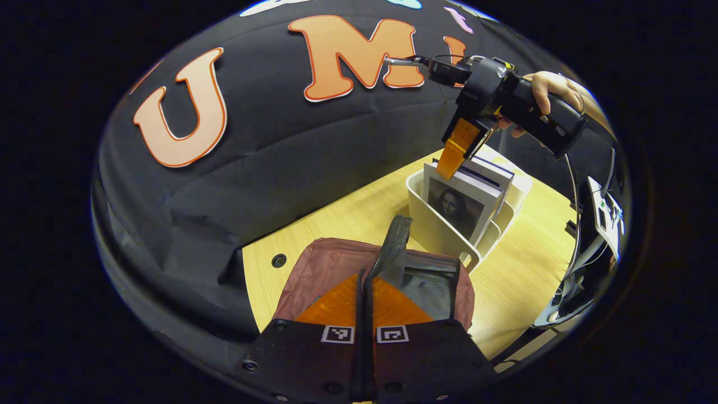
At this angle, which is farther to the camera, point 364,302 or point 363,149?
point 363,149

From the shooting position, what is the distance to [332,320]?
0.078 metres

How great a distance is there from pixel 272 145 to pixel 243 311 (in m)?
0.607

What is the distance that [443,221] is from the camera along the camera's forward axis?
0.320 m

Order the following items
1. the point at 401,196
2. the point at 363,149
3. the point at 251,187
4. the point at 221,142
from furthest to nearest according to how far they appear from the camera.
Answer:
the point at 401,196 > the point at 363,149 > the point at 251,187 > the point at 221,142

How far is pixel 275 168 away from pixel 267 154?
4.9cm

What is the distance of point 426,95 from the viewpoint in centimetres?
46.6

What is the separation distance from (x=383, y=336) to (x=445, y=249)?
14.38 inches

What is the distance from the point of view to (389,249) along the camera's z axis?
0.157 meters

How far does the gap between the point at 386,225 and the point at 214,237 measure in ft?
1.848

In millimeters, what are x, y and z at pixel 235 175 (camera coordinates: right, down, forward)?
(-295, -83, 359)

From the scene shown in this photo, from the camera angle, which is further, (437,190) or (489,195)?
(437,190)

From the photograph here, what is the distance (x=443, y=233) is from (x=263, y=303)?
0.523 meters

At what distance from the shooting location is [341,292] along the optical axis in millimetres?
111

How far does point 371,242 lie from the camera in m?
0.512

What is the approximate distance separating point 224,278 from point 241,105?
0.559 m

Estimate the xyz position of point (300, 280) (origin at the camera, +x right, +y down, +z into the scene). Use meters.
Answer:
(-0.125, 0.187, 0.347)

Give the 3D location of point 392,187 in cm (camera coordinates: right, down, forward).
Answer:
(13.0, -7.5, 65.6)

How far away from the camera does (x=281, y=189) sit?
1.546 ft

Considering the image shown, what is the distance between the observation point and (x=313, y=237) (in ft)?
1.826

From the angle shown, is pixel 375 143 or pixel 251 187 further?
pixel 375 143

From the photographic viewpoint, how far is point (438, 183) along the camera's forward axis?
0.332m

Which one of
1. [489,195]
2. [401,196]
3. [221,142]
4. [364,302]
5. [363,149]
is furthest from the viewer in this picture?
[401,196]
